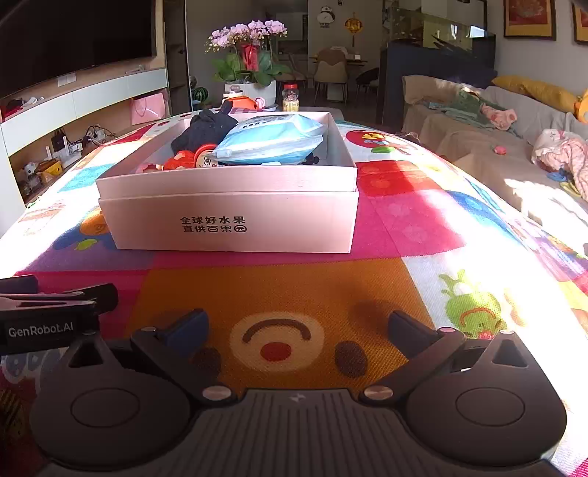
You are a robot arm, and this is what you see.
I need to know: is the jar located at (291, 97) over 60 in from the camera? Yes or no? No
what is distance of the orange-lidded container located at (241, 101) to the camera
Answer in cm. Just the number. 84.9
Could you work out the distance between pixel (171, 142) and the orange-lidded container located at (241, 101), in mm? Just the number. 700
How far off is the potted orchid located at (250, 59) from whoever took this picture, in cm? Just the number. 103.8
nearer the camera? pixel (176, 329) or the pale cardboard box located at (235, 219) pixel (176, 329)
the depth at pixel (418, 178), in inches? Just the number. 11.9
